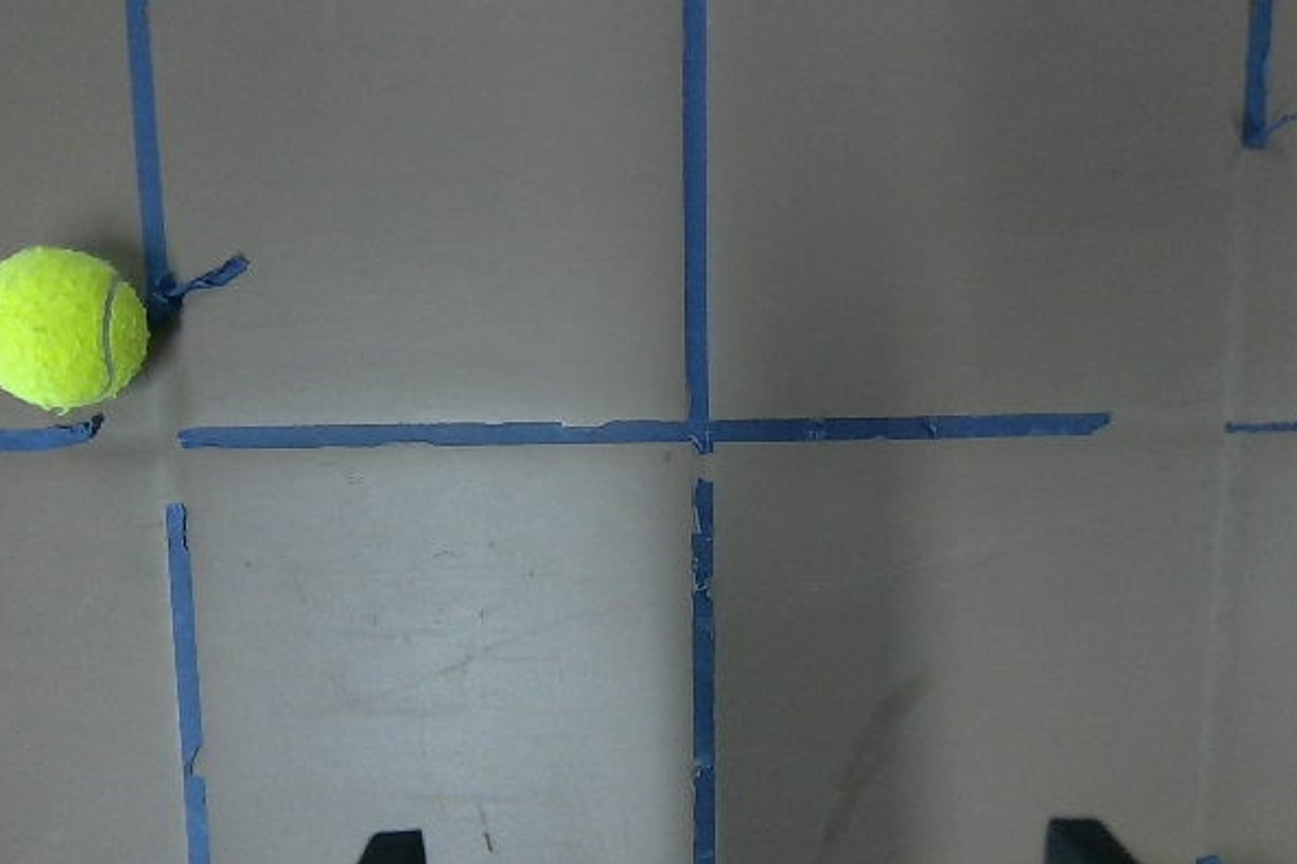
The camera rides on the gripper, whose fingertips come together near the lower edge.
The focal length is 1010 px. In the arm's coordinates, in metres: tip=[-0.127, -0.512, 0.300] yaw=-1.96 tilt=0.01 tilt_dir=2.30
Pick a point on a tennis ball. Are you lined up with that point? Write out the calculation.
Tennis ball: pixel (53, 322)
Spot straight below the gripper: (680, 536)
Error right in the image ≈ -0.248 m
Error up in the image ≈ 0.095 m
Image right, in the arm's axes = (cos(yaw), sin(yaw)) = (cos(-1.96), sin(-1.96)) = (-0.379, -0.925)
Image up, in the arm's axes = (-sin(yaw), cos(yaw)) = (0.925, -0.379)
Move = error right × image right + error up × image up = -0.248 × (-0.379, -0.925) + 0.095 × (0.925, -0.379) = (0.182, 0.193) m
Target = tip + move = (-0.127, -0.512) + (0.182, 0.193) = (0.055, -0.319) m
Length of the move = √(0.182² + 0.193²) = 0.265 m
Lined up (within 0.02 m)? 0.265 ≥ 0.02, so no
